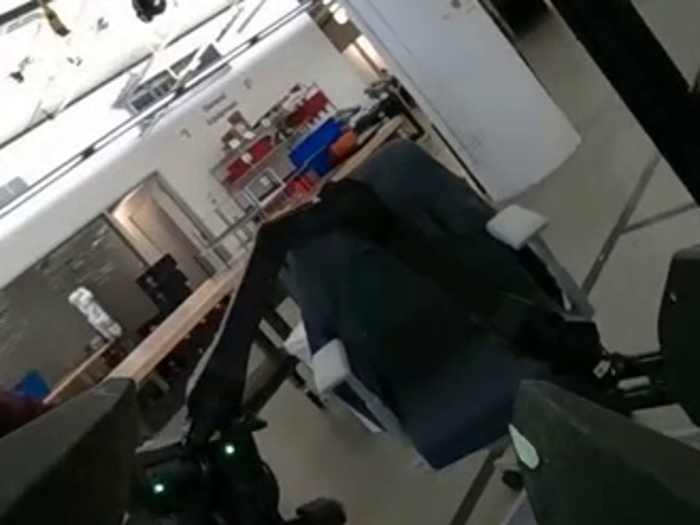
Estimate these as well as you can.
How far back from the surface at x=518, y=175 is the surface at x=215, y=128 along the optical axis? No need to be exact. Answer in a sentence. The surface at x=215, y=128 is farther by 3 ft.
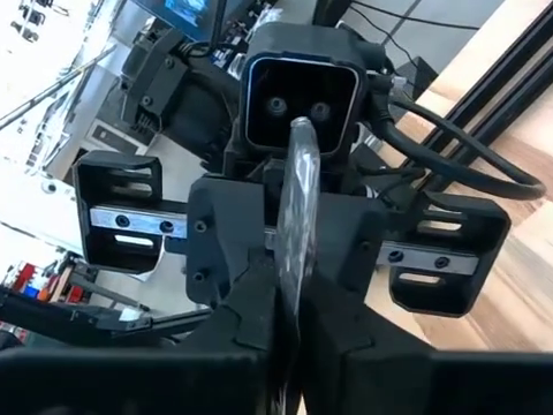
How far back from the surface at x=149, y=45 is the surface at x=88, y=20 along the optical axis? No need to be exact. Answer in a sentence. The surface at x=88, y=20 is farther by 12 ft.
